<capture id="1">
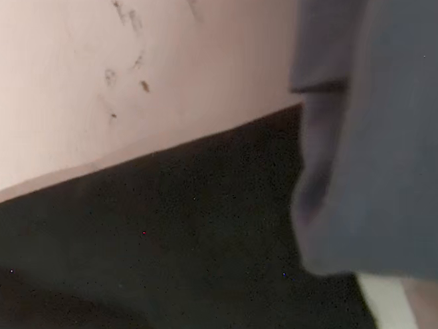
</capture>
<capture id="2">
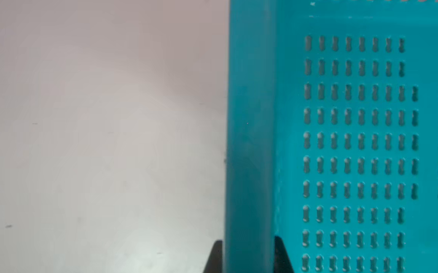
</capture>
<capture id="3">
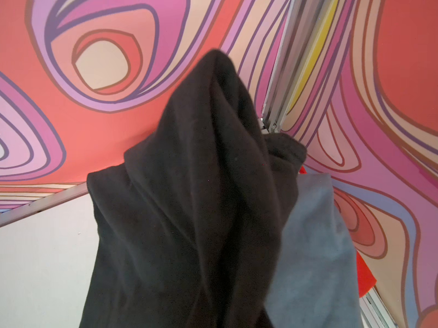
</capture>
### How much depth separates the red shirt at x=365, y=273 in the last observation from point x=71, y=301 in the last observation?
0.040 meters.

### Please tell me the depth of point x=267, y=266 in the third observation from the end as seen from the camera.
0.174 meters.

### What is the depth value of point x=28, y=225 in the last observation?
0.327 meters.

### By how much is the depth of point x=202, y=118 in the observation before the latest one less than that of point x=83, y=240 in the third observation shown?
0.134 meters.

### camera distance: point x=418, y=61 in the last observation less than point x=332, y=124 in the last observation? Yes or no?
Yes.

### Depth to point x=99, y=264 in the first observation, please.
0.166 meters.

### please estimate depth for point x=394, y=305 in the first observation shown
0.178 meters.

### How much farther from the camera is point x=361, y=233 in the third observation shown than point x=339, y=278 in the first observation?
0.116 meters.

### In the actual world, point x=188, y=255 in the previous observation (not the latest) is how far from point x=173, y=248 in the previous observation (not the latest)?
0.011 meters.

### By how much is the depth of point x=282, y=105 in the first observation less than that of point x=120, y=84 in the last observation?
0.059 meters.

